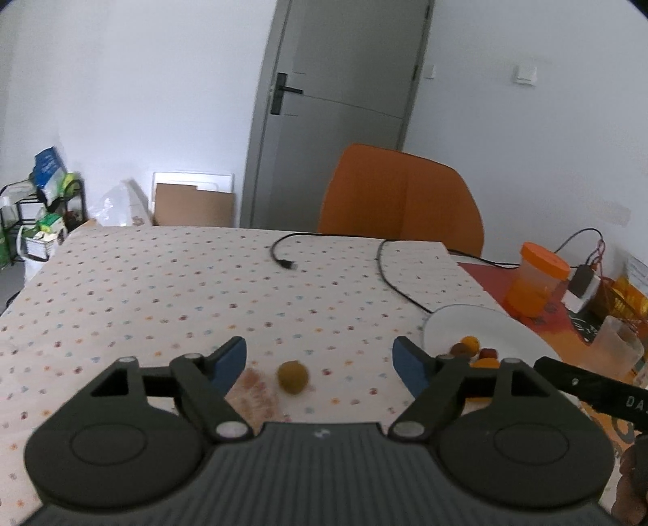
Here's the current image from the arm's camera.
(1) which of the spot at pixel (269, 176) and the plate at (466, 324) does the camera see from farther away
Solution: It would be the spot at pixel (269, 176).
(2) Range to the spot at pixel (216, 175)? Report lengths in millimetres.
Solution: About 1512 mm from the camera.
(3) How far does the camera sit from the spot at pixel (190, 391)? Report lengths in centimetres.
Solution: Maybe 7.4 cm.
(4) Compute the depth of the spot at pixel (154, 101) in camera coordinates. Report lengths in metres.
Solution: Close to 1.217 m.
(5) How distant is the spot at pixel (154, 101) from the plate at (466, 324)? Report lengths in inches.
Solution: It's about 65.7 in.
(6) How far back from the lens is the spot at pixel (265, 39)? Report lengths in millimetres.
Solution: Close to 1196 mm.
